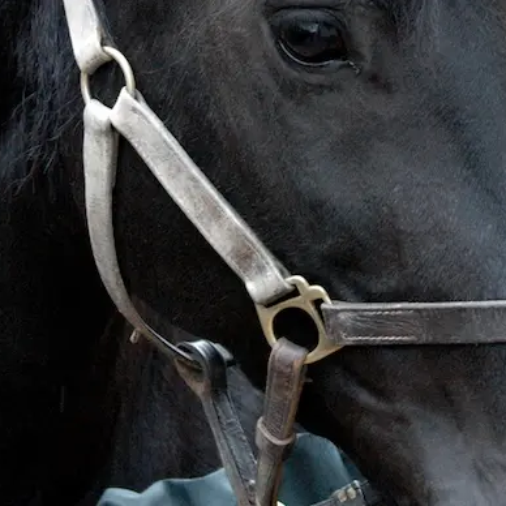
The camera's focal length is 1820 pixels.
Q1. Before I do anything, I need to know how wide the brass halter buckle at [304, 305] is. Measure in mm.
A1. 47 millimetres or so.

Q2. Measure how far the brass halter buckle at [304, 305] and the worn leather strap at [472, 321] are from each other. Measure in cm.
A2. ~11.0 centimetres

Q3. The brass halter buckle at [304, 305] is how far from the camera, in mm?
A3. Its depth is about 1116 millimetres.

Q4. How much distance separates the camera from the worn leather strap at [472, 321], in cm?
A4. Depth: 106.5 centimetres.

